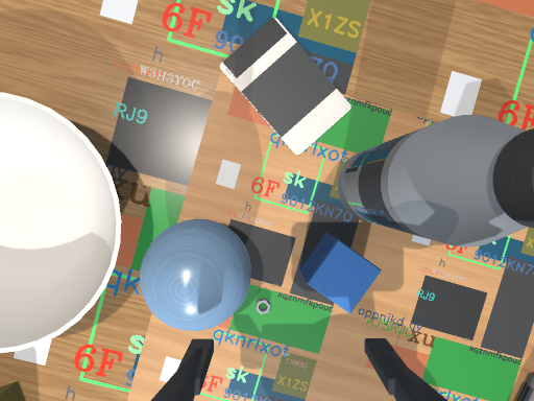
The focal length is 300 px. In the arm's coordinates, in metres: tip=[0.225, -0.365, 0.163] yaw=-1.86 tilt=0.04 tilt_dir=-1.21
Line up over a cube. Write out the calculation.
Cube: pixel (339, 273)
Where the gripper would land: (279, 294)
Gap right in the image: about 0.035 m
Gap up in the image: about 0.025 m
Image right, in the arm's axes = (cos(yaw), sin(yaw)) = (cos(-1.86), sin(-1.86)) = (-0.285, -0.958)
Image up, in the arm's axes = (-sin(yaw), cos(yaw)) = (0.958, -0.285)
Move = gap right * image right + gap up * image up = 0.035 * (-0.285, -0.958) + 0.025 * (0.958, -0.285) = (0.014, -0.041) m
Target = tip + move = (0.225, -0.365) + (0.014, -0.041) = (0.239, -0.406) m
Distance to move = sqrt(0.014^2 + (-0.041)^2) = 0.043 m
Lined up to begin with (within 0.02 m)? 0.043 >= 0.02, so no
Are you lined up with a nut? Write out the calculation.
Nut: pixel (265, 309)
Where the gripper would land: (279, 294)
Gap right in the image: about -0.010 m
Gap up in the image: about -0.010 m
Image right, in the arm's axes = (cos(yaw), sin(yaw)) = (cos(-1.86), sin(-1.86)) = (-0.285, -0.958)
Image up, in the arm's axes = (-sin(yaw), cos(yaw)) = (0.958, -0.285)
Move = gap right * image right + gap up * image up = -0.010 * (-0.285, -0.958) + (-0.010) * (0.958, -0.285) = (-0.007, 0.012) m
Target = tip + move = (0.225, -0.365) + (-0.007, 0.012) = (0.218, -0.353) m
Distance to move = sqrt((-0.007)^2 + 0.012^2) = 0.014 m
Lined up (within 0.02 m)? 0.014 < 0.02, so yes
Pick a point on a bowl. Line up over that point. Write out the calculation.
Bowl: pixel (50, 223)
Where the gripper would land: (279, 294)
Gap right in the image: about -0.163 m
Gap up in the image: about 0.054 m
Image right, in the arm's axes = (cos(yaw), sin(yaw)) = (cos(-1.86), sin(-1.86)) = (-0.285, -0.958)
Image up, in the arm's axes = (-sin(yaw), cos(yaw)) = (0.958, -0.285)
Move = gap right * image right + gap up * image up = -0.163 * (-0.285, -0.958) + 0.054 * (0.958, -0.285) = (0.098, 0.141) m
Target = tip + move = (0.225, -0.365) + (0.098, 0.141) = (0.323, -0.224) m
Distance to move = sqrt(0.098^2 + 0.141^2) = 0.172 m
Lined up to begin with (within 0.02 m)? 0.172 >= 0.02, so no
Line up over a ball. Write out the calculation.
Ball: pixel (195, 275)
Where the gripper would land: (279, 294)
Gap right in the image: about -0.048 m
Gap up in the image: about 0.034 m
Image right, in the arm's axes = (cos(yaw), sin(yaw)) = (cos(-1.86), sin(-1.86)) = (-0.285, -0.958)
Image up, in the arm's axes = (-sin(yaw), cos(yaw)) = (0.958, -0.285)
Move = gap right * image right + gap up * image up = -0.048 * (-0.285, -0.958) + 0.034 * (0.958, -0.285) = (0.046, 0.036) m
Target = tip + move = (0.225, -0.365) + (0.046, 0.036) = (0.271, -0.329) m
Distance to move = sqrt(0.046^2 + 0.036^2) = 0.058 m
Lined up to begin with (within 0.02 m)? 0.058 >= 0.02, so no
